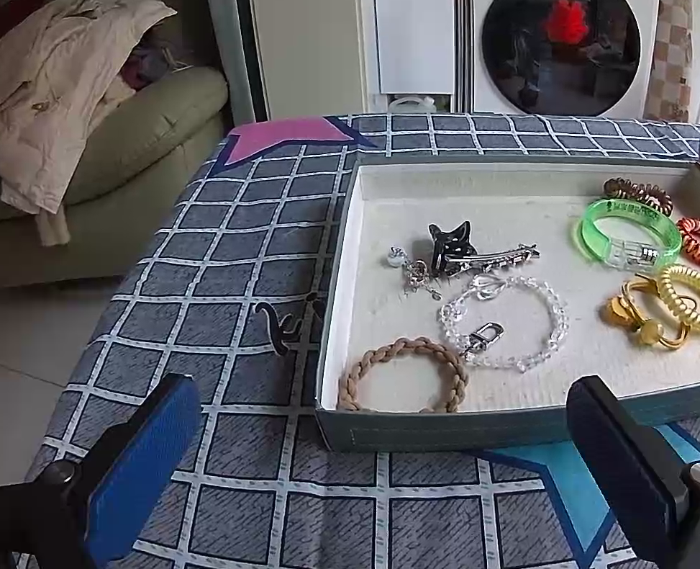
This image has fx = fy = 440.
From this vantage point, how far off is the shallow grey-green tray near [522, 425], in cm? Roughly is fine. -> It's roughly 16 centimeters from the lens.
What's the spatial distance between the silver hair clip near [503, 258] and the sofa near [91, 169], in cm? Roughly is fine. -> Approximately 89 centimeters.
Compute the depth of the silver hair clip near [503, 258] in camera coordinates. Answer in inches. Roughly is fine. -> The silver hair clip near [503, 258] sits about 10 inches away.
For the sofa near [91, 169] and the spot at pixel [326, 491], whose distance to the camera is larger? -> The sofa near [91, 169], I'd say.
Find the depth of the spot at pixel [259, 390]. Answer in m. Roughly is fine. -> Around 0.22 meters.
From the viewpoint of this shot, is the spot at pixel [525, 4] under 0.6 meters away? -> no
